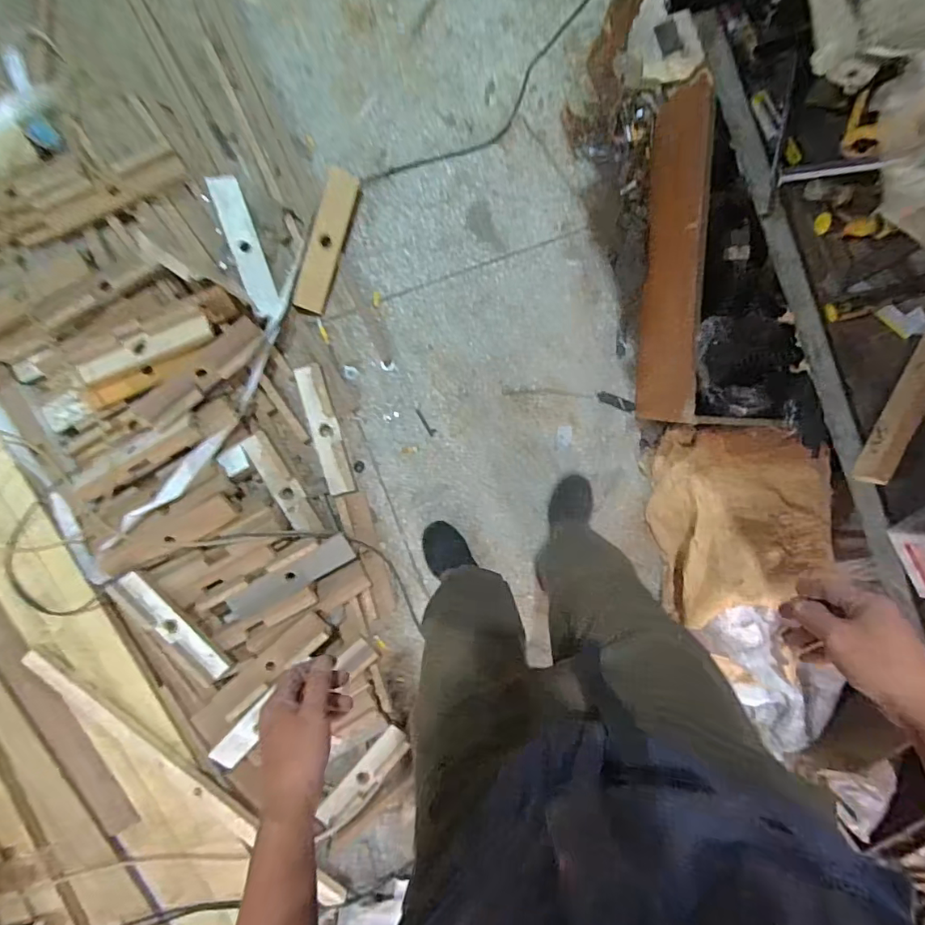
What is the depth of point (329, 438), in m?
1.189
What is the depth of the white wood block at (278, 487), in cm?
119.3
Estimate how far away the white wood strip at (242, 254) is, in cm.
112.2
